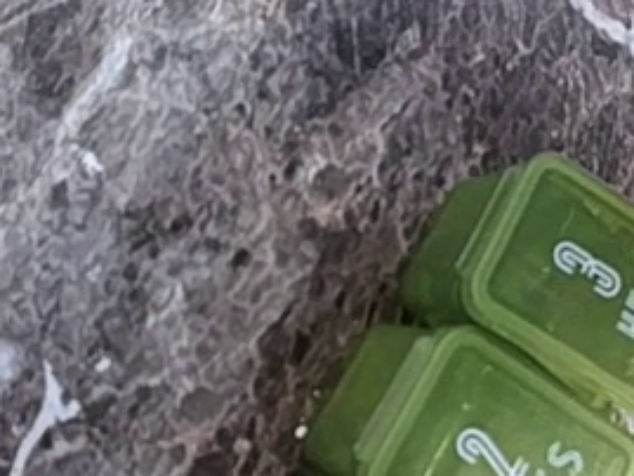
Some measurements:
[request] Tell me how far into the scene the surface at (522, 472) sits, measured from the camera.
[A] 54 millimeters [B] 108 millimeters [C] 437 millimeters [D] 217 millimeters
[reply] [B]
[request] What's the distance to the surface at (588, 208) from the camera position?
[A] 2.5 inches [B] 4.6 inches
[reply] [B]
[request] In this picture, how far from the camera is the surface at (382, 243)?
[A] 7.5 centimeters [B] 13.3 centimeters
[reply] [B]
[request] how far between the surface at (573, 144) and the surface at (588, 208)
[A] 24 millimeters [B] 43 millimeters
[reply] [B]
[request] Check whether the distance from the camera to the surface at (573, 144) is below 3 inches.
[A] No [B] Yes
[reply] [A]
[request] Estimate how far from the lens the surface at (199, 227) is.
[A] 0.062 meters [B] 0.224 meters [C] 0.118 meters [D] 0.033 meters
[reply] [C]
